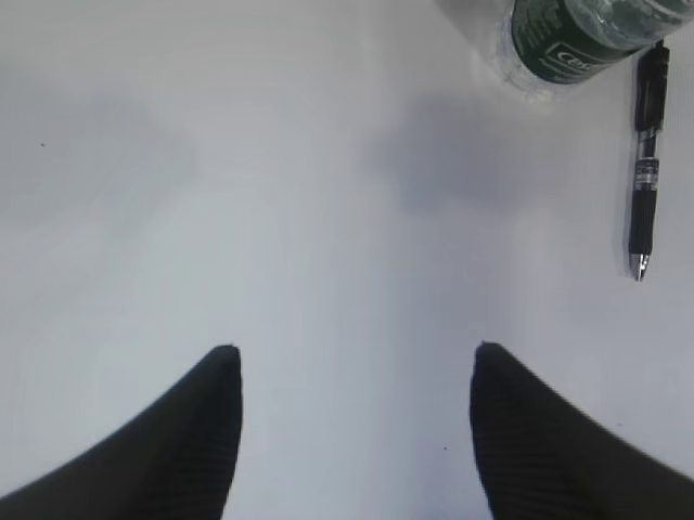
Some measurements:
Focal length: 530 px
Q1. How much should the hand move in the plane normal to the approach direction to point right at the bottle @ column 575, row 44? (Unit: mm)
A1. right by 102 mm, up by 69 mm

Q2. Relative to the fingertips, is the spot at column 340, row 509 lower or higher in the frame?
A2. lower

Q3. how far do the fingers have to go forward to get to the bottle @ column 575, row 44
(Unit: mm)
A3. 166 mm

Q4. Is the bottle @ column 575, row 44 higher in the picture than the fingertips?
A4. yes

